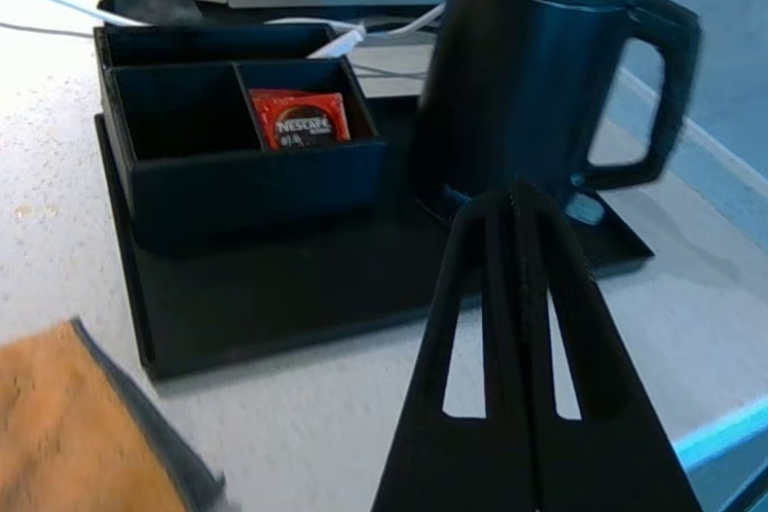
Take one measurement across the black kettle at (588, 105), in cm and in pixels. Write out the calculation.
True size ≈ 17.5 cm
Opposite edges: (429, 66), (679, 128)
Apparent size = √((679 - 429)² + (128 - 66)²) = 258 px
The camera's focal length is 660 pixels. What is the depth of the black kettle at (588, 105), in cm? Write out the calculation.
Depth = focal length · true size / apparent size = 660 · 17.5 / 258 = 44.8 cm
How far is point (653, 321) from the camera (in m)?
0.462
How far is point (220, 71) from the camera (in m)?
0.447
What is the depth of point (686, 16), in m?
0.403
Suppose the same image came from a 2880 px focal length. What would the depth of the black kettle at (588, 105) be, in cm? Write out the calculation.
Depth = focal length · true size / apparent size = 2880 · 17.5 / 258 = 195.3 cm
